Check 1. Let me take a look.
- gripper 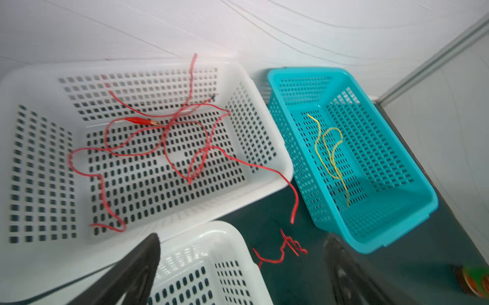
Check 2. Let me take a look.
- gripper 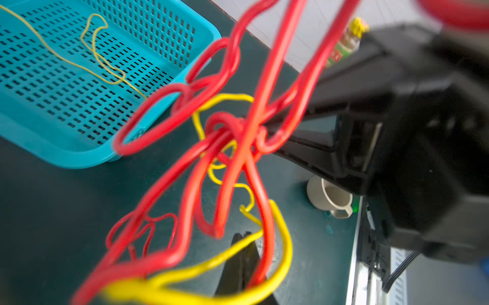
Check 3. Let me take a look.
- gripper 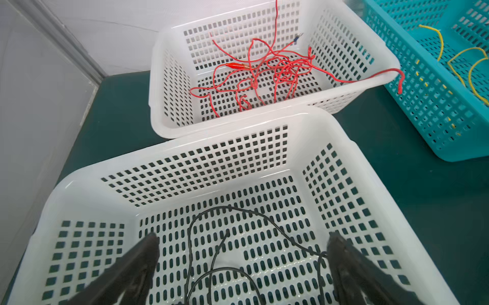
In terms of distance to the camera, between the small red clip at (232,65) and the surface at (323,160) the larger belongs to the small red clip at (232,65).
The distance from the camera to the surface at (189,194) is 0.272 m.
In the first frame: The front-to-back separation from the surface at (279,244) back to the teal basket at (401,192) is 0.057 m.
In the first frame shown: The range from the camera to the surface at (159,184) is 0.305 m.
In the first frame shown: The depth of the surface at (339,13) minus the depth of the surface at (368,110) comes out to -0.097 m.
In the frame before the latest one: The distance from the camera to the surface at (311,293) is 0.266 m.
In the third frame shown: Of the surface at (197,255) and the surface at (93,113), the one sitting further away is the surface at (93,113).
